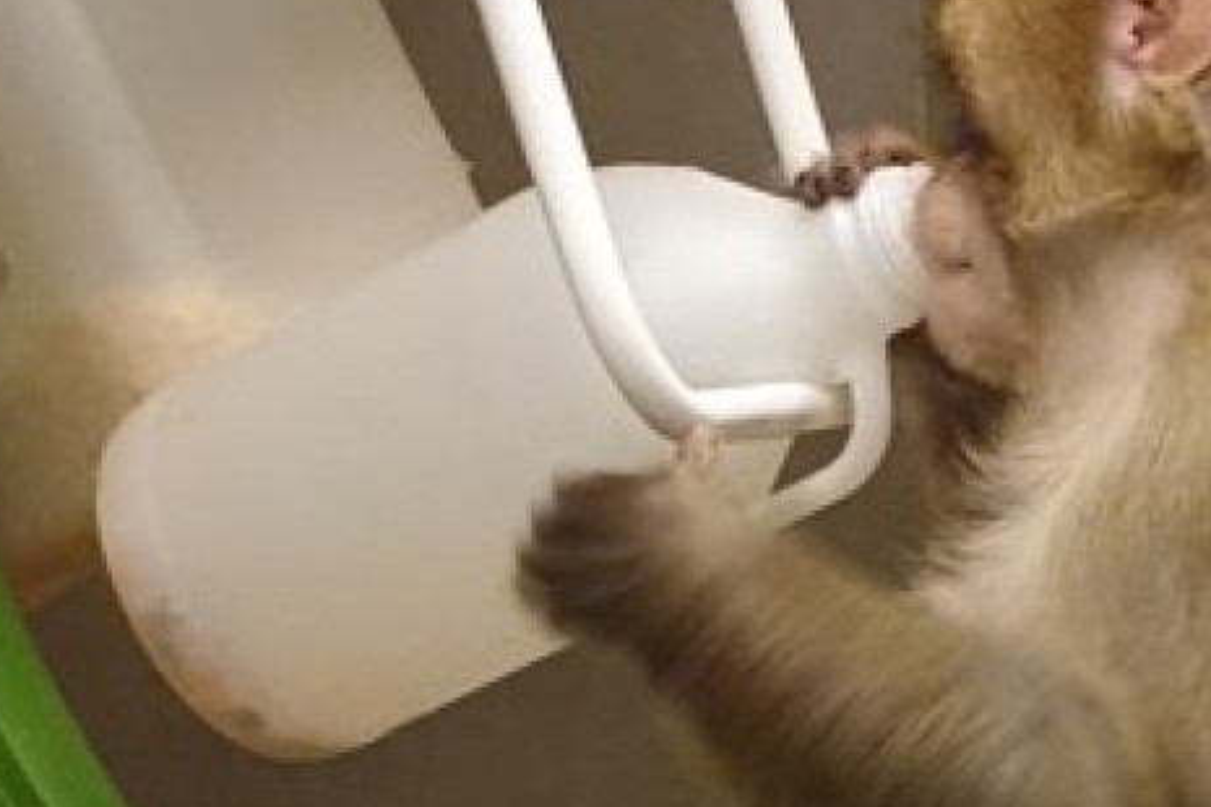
Input: Could a parallel gripper set to 6 cm close around the white plastic bottle? Write 1 for yes and 0 for no.
Output: 0
Input: Estimate the physical length of the white plastic bottle from the picture.
Output: Roughly 26 cm at its longest.
